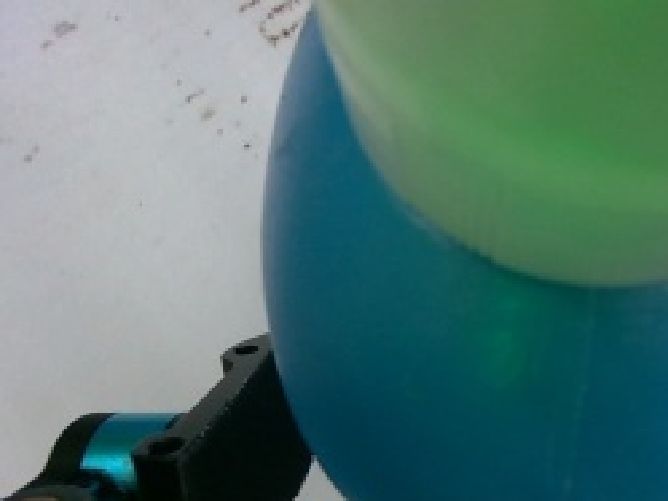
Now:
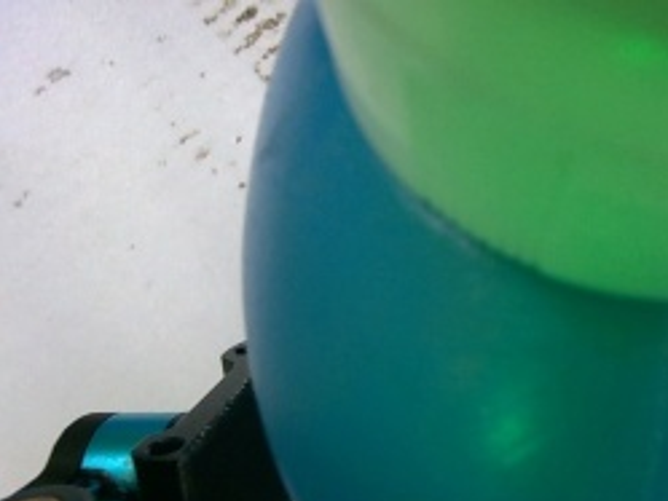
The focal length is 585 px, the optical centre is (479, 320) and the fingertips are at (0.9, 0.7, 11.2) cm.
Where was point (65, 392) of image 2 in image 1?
[80, 344]
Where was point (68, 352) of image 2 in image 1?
[81, 305]
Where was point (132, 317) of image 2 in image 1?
[142, 273]
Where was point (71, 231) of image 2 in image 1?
[81, 187]
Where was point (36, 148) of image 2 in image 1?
[44, 103]
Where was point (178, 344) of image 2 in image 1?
[186, 300]
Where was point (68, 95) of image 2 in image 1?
[75, 49]
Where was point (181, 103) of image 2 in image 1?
[186, 61]
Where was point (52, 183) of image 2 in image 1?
[61, 138]
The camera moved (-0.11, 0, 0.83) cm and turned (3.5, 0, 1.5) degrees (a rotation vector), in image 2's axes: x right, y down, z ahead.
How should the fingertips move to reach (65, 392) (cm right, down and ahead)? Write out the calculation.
In image 1: (80, 344)
Lens distortion: small
With the camera's turn undone = (80, 344) rotated by (-3.5, 0, -1.5) degrees = (79, 390)
Parallax in x = 79 - 65 = 14 px
Pixels from centre = 79 - 479 = -400 px
Depth = (focal length × move right - pixels from centre × move ahead) / parallax = (585 × (-0.11) - (-400) × 0.83) / 14 = (-64.35 - (-332)) / 14 = 267.65 / 14 = 19.1 cm
Right of the camera = (x - centre x) × depth / focal length = (65 - 479) × 19.1 / 585 = -13.5 cm
Down from the camera = (y - centre y) × depth / focal length = (392 - 320) × 19.1 / 585 = 2.4 cm
Offset = (right, down, depth) - fingertips = (-13.5, 2.4, 19.1) - (0.9, 0.7, 11.2) = (-14.4, 1.7, 7.9) cm
Is that point where the fingertips would close? no
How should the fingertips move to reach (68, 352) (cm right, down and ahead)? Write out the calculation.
In image 1: (81, 305)
Lens distortion: small
With the camera's turn undone = (81, 305) rotated by (-3.5, 0, -1.5) degrees = (81, 351)
Parallax in x = 81 - 68 = 13 px
Pixels from centre = 81 - 479 = -398 px
Depth = (focal length × move right - pixels from centre × move ahead) / parallax = (585 × (-0.11) - (-398) × 0.83) / 13 = (-64.35 - (-330.34)) / 13 = 265.99 / 13 = 20.5 cm
Right of the camera = (x - centre x) × depth / focal length = (68 - 479) × 20.5 / 585 = -14.4 cm
Down from the camera = (y - centre y) × depth / focal length = (352 - 320) × 20.5 / 585 = 1.1 cm
Offset = (right, down, depth) - fingertips = (-14.4, 1.1, 20.5) - (0.9, 0.7, 11.2) = (-15.3, 0.4, 9.3) cm
Is that point where the fingertips would close? no
